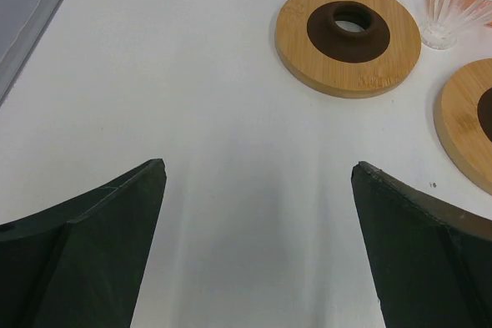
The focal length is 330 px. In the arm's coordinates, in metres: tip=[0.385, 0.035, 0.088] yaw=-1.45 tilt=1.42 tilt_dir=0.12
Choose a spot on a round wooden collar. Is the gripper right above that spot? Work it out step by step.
Round wooden collar: at (339, 63)
Spot straight below the gripper: (255, 215)
Error right in the image ≈ 0.065 m
Error up in the image ≈ 0.115 m
Image right, in the arm's axes = (cos(yaw), sin(yaw)) = (cos(-1.45), sin(-1.45)) = (0.121, -0.993)
Image up, in the arm's axes = (-sin(yaw), cos(yaw)) = (0.993, 0.121)
Move = error right * image right + error up * image up = 0.065 * (0.121, -0.993) + 0.115 * (0.993, 0.121) = (0.122, -0.051) m
New position = tip + move = (0.385, 0.035) + (0.122, -0.051) = (0.507, -0.016) m
Length of the move = sqrt(0.122^2 + (-0.051)^2) = 0.132 m
Lined up (within 0.02 m)? 0.132 >= 0.02, so no
